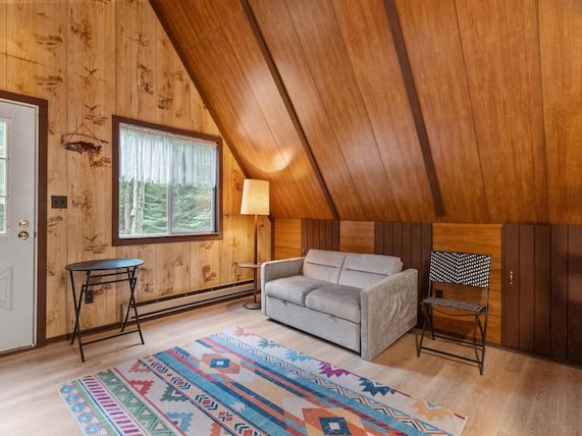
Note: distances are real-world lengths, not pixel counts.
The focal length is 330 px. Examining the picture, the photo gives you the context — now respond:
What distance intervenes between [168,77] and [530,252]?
398cm

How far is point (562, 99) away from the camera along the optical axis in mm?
2055

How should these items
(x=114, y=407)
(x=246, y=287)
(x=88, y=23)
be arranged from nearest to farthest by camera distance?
(x=114, y=407)
(x=88, y=23)
(x=246, y=287)

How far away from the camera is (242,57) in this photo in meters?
3.23

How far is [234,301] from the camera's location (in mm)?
4317

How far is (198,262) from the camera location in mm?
4014

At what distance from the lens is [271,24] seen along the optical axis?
9.23ft

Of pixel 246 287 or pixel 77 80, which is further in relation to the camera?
pixel 246 287

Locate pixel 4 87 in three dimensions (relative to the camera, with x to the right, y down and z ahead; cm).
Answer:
(-231, -106, 263)

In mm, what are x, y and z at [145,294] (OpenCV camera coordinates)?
(-1576, 831, 3537)

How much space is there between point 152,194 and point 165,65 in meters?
1.44

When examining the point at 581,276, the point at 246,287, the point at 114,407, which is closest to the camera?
the point at 114,407

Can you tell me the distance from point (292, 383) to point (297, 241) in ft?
7.91

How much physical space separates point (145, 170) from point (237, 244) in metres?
1.54

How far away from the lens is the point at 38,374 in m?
2.37

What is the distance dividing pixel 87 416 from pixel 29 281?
58.4 inches

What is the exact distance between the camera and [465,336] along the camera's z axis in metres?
3.09

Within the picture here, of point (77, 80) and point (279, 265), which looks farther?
point (279, 265)

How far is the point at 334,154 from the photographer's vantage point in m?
3.31

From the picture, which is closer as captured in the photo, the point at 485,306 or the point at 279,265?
the point at 485,306

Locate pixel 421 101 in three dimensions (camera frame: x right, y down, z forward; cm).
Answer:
(99, -88, 249)

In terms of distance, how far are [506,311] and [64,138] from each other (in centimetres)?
424

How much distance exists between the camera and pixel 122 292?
3380 mm
